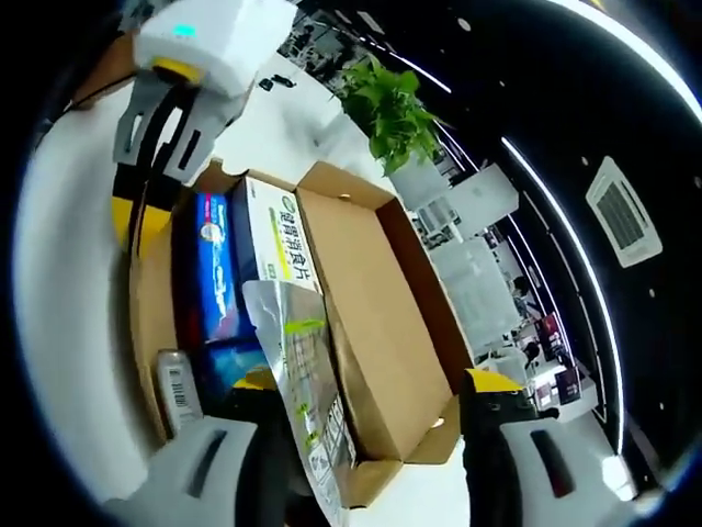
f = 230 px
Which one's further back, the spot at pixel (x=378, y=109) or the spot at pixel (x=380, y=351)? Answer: spot at pixel (x=378, y=109)
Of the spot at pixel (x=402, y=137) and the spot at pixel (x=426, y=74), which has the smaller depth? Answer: spot at pixel (x=402, y=137)
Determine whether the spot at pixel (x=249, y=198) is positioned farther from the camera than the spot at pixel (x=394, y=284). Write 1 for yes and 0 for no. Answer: 0
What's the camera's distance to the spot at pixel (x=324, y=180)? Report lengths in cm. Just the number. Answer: 24.4
